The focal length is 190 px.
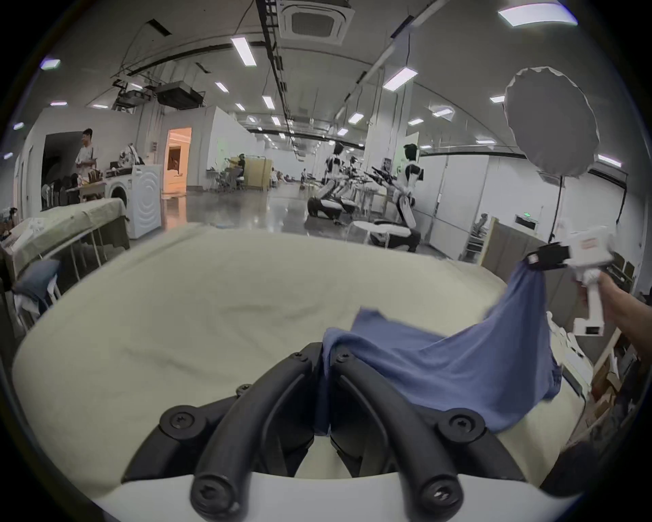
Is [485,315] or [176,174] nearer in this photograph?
[485,315]

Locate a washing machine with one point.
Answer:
[140,202]

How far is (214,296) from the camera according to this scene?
410 millimetres

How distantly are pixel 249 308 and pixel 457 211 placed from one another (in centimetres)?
337.5

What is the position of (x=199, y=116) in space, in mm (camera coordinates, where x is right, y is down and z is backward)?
(-4509, -5158, -4546)

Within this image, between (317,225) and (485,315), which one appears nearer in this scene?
(485,315)

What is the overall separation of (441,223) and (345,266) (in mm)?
3161

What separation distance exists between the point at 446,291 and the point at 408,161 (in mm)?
2378

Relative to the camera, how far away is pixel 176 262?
1.655ft

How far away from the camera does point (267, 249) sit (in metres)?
0.734

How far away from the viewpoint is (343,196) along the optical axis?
17.472ft

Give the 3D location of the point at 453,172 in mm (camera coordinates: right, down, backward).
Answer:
(2242, -1574, -2687)

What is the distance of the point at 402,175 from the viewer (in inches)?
94.50

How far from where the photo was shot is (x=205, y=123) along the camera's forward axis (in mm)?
4725

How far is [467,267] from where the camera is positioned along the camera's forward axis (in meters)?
1.048

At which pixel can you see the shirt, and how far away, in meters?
(440, 363), 0.305 meters

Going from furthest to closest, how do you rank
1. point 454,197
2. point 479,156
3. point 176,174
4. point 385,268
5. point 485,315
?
point 176,174, point 454,197, point 479,156, point 385,268, point 485,315

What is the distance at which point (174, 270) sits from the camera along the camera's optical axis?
1.521 ft

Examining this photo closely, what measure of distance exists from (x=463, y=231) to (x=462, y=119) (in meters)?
7.260
